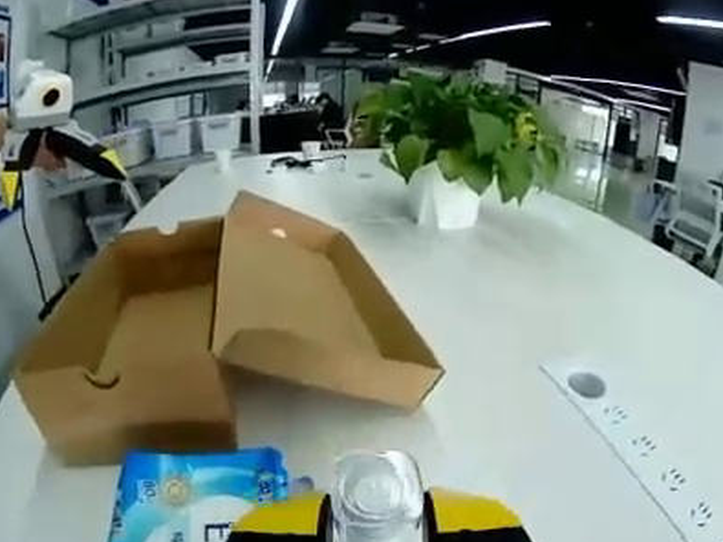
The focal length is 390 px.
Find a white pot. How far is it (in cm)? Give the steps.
Pixel: (442, 204)
Endpoints: (410, 181), (472, 224)
Size in pixels = √((472 - 410)² + (224 - 181)²) = 75 px
True size ≈ 13.8 cm
Depth = focal length × true size / size in pixels = 390 × 13.8 / 75 = 71.8 cm
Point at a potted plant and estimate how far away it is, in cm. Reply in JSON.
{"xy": [458, 134], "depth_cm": 54.4}
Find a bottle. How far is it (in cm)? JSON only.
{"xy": [377, 497], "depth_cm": 10.5}
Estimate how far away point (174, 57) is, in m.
2.953
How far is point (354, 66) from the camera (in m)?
5.701
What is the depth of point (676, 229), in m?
2.273
